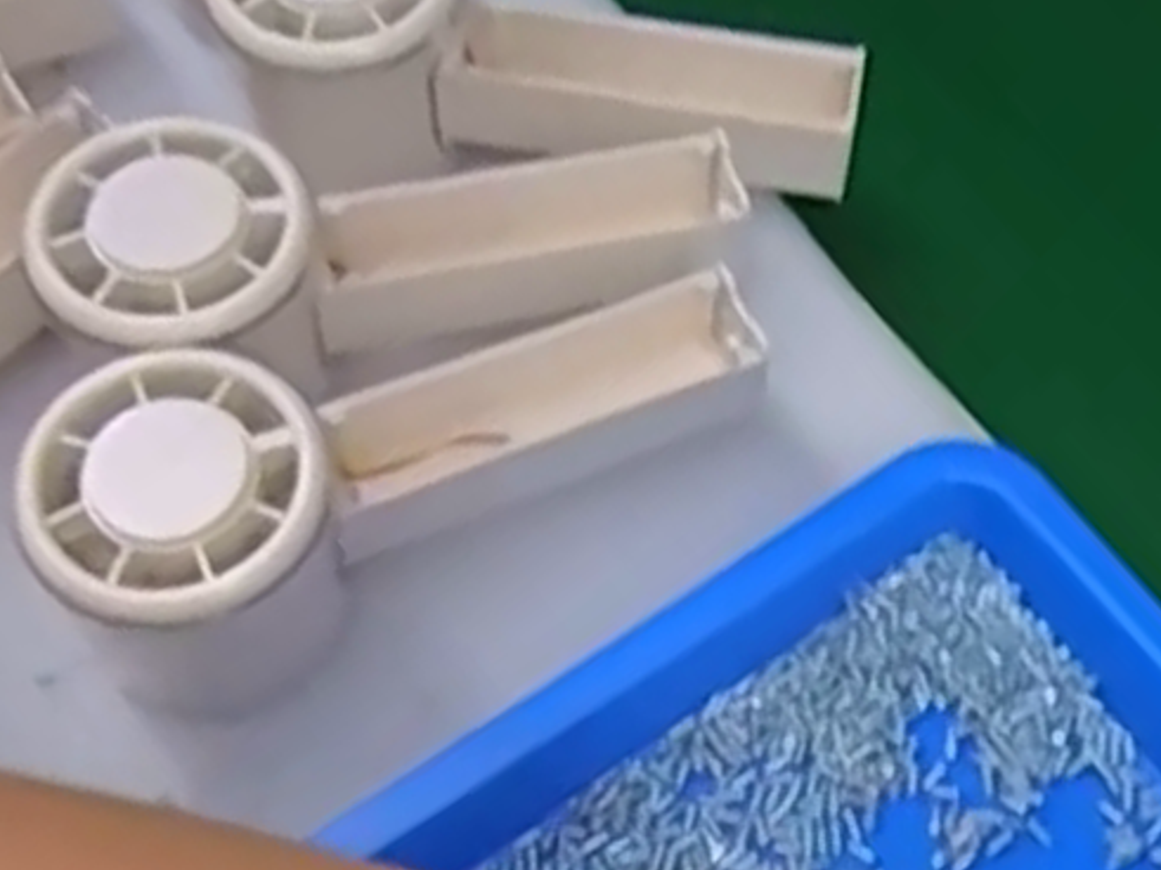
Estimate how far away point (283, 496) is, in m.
0.340
